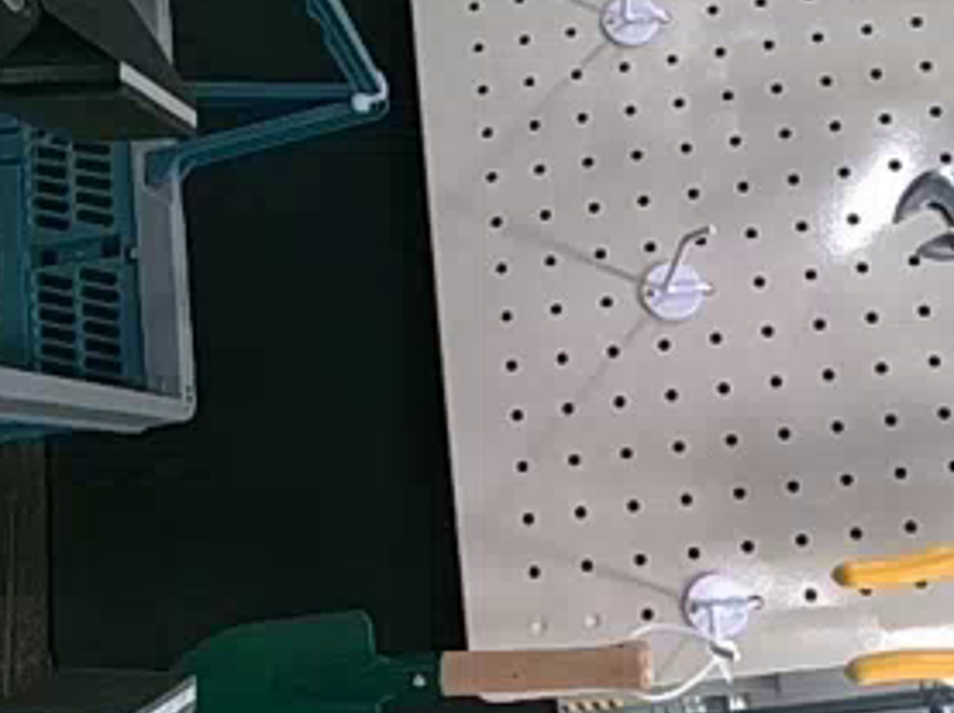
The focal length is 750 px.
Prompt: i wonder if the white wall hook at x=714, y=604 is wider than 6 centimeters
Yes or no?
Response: no

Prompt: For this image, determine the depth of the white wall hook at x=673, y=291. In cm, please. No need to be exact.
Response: 42

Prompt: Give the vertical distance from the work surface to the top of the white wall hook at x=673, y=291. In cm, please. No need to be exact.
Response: 3

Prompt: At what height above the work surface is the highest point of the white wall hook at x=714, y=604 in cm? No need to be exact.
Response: 3

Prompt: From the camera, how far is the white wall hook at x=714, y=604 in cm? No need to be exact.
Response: 39

